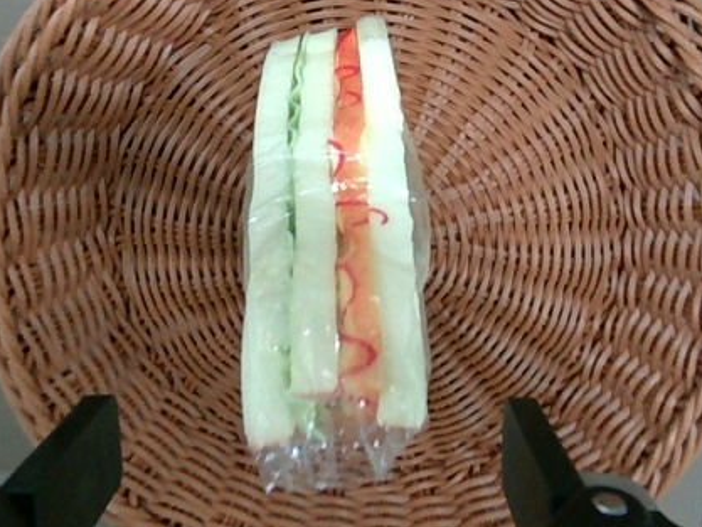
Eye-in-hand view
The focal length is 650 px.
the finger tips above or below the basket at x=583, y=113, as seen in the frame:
below
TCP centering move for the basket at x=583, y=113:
102 mm right / 69 mm up
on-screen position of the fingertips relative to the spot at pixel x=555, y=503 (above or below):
above
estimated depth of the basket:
265 mm
